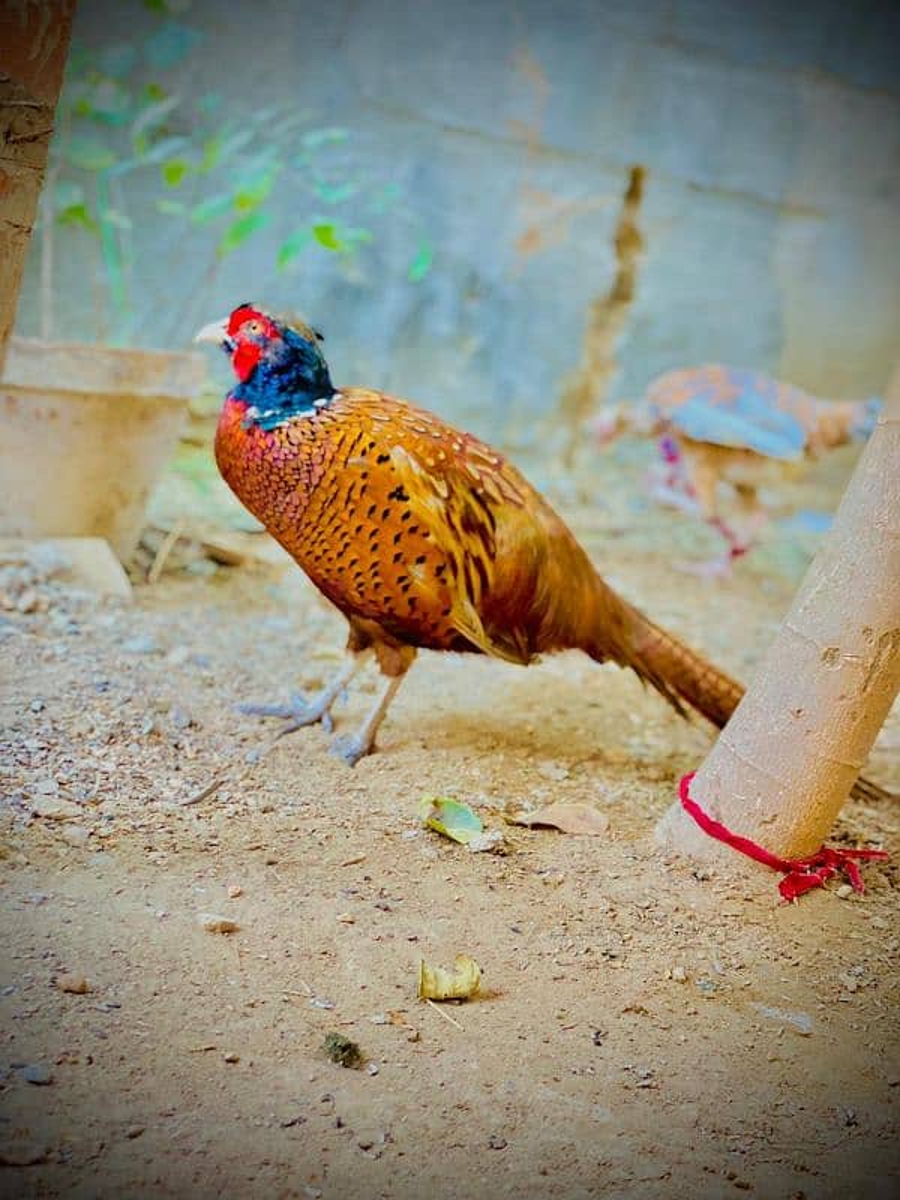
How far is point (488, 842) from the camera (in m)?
2.447
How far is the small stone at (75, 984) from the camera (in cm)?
174.0
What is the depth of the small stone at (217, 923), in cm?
198.3
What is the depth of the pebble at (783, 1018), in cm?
201.2
